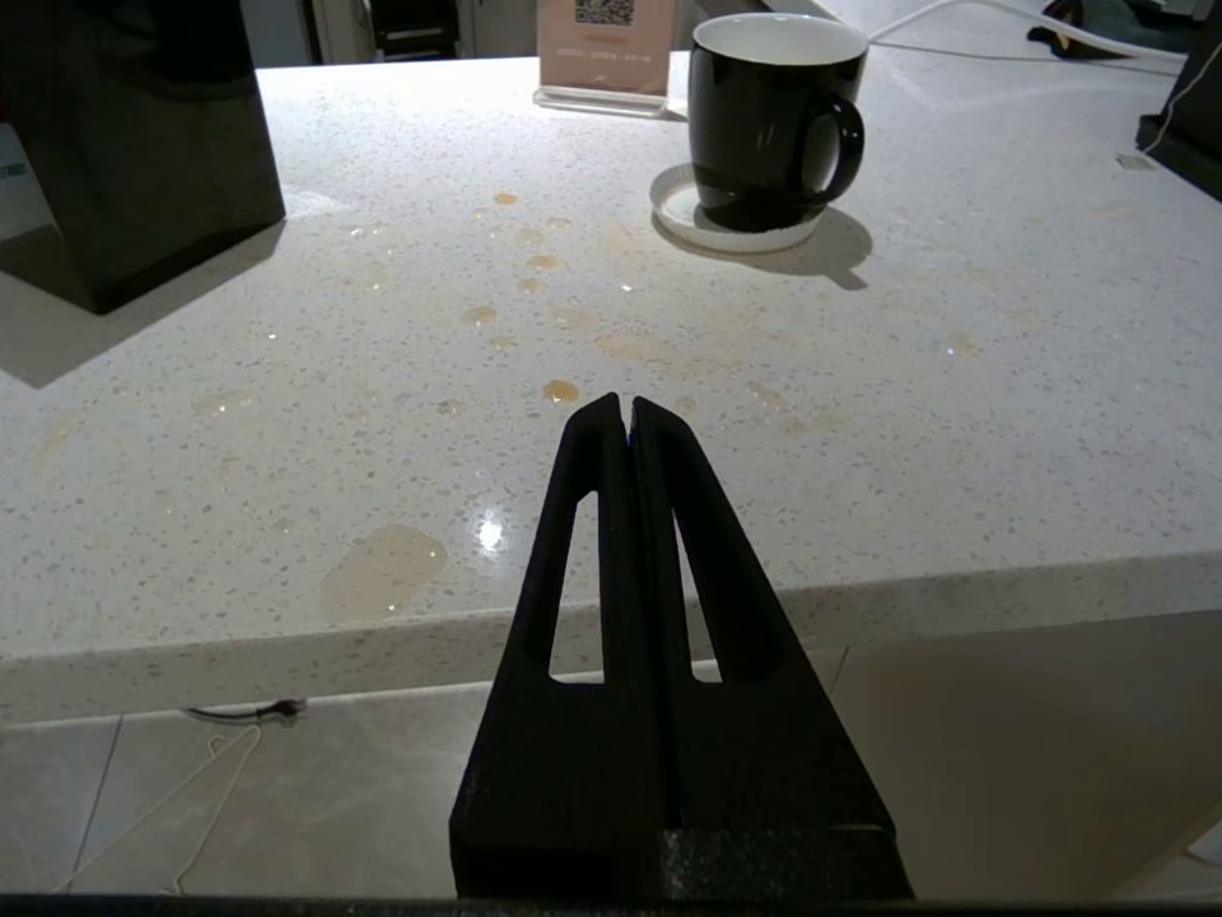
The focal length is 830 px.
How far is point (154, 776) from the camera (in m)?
1.166
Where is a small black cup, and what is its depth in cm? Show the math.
Location: (777, 61)
Edges: (689, 119), (864, 126)
Size in the image = √((864 - 689)² + (126 - 119)²) = 175 px
Real size ≈ 9.4 cm
Depth = focal length × real size / size in the image = 830 × 9.4 / 175 = 44.6 cm
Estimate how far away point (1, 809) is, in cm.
113.2
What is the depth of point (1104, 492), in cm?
32.6
